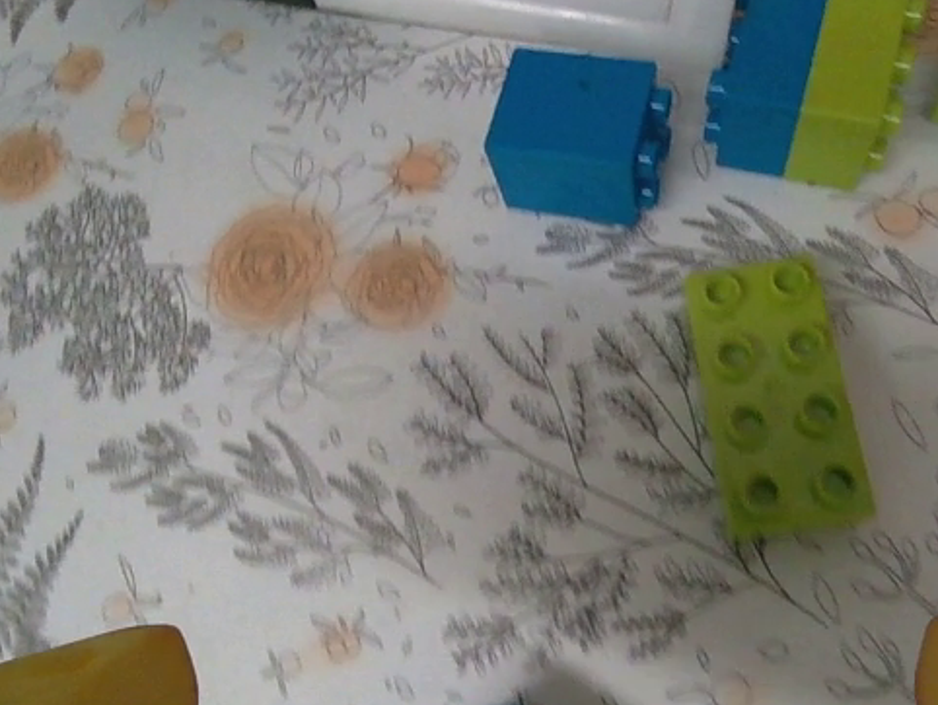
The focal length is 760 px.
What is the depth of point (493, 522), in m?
0.194
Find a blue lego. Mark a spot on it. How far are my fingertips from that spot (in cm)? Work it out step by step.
Where the fingertips would meet: pixel (556, 661), depth: about 9.3 cm
Blue lego: pixel (577, 143), depth: about 18.9 cm
Forward = object depth - fingertip depth = 18.9 - 9.3 = 9.6 cm
Right of the fingertips: about 0.6 cm
Down from the fingertips: about -9.2 cm
Total distance = sqrt(forward^2 + right^2 + down^2) = sqrt(9.6^2 + 0.6^2 + (-9.2)^2) = 13.3 cm
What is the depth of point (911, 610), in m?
0.173
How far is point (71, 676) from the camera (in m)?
0.076
